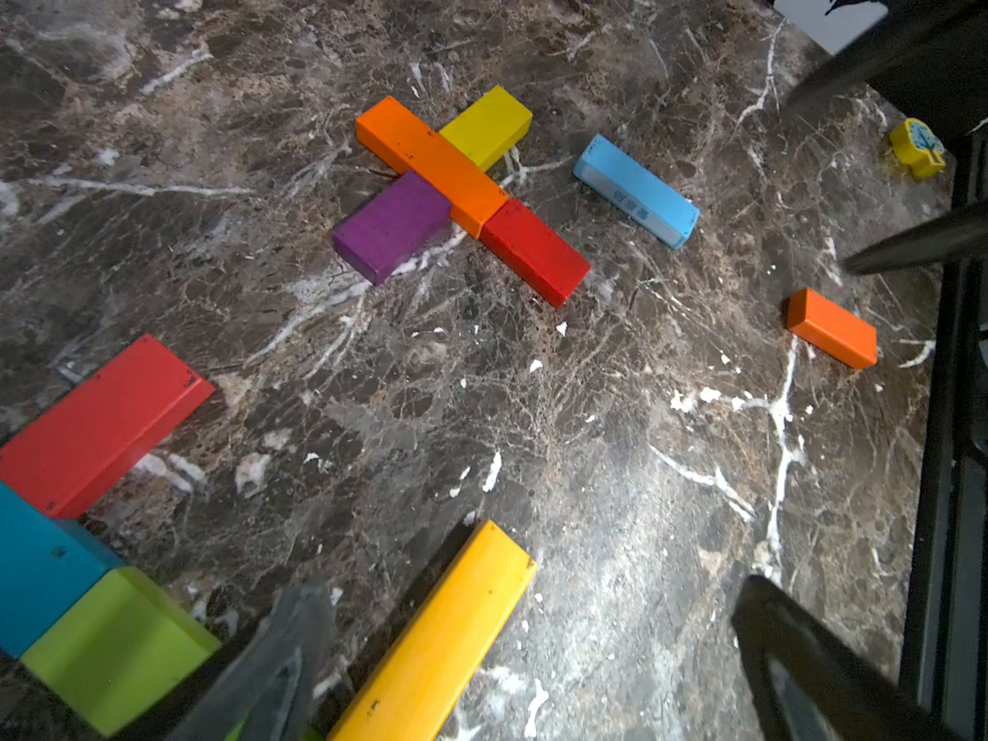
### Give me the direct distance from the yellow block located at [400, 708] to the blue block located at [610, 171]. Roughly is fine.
roughly 11 inches

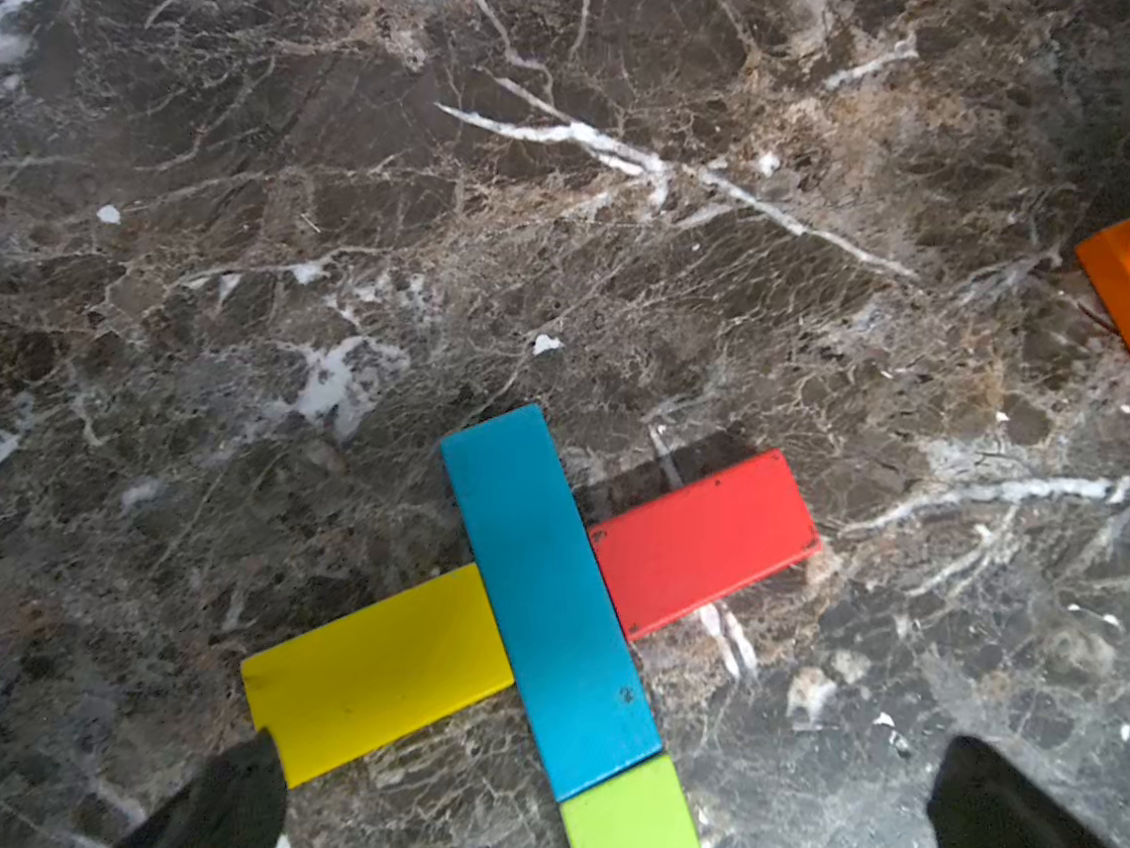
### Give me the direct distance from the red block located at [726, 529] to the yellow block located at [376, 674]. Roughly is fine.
roughly 4 inches

